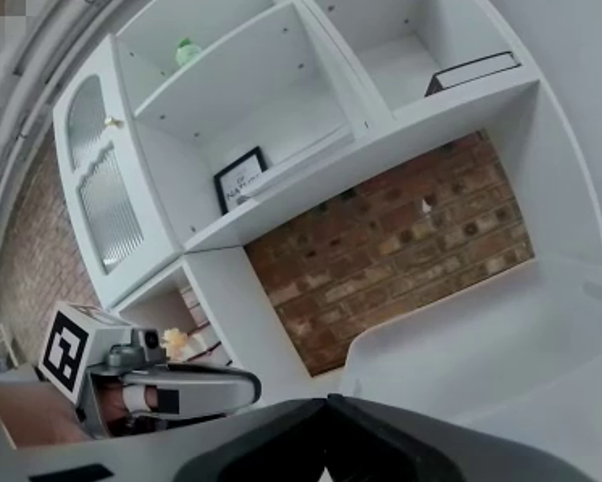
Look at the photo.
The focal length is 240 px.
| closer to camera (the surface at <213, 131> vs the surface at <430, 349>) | the surface at <430, 349> |
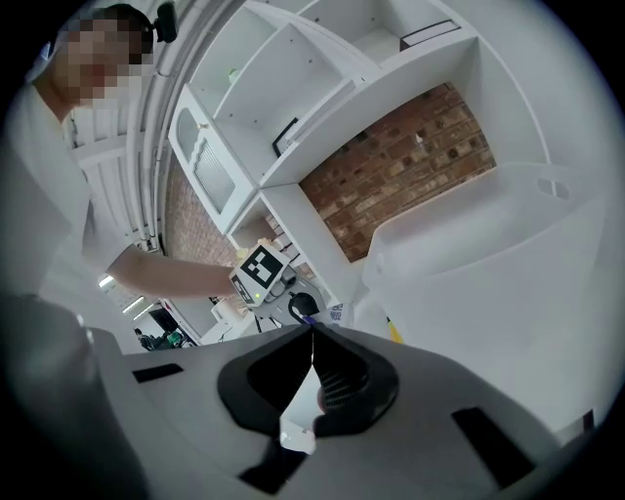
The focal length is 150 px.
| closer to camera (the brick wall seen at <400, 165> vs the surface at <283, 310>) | the surface at <283, 310> |
